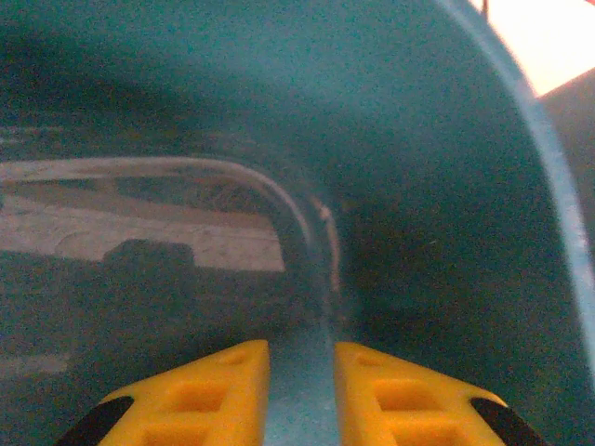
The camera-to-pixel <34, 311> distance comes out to 8 cm.
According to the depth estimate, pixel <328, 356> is 11 cm from the camera.
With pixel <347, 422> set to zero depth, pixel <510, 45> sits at 10 cm.
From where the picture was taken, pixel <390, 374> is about 7 cm away.
